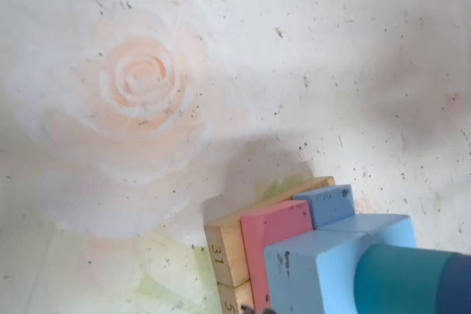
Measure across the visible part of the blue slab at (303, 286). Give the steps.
Actual size ≈ 3.2 cm
Opposite edges: (268, 284), (354, 290)
Size in the image = √((354 - 268)² + (290 - 284)²) = 86 px
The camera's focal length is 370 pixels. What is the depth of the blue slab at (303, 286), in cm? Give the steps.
Depth = focal length × actual size / size in the image = 370 × 3.2 / 86 = 13.8 cm
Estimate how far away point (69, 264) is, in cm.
13.1
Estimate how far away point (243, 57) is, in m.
0.193
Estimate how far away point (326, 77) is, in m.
0.230
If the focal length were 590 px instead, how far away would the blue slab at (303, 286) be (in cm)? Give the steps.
Depth = focal length × actual size / size in the image = 590 × 3.2 / 86 = 22.0 cm
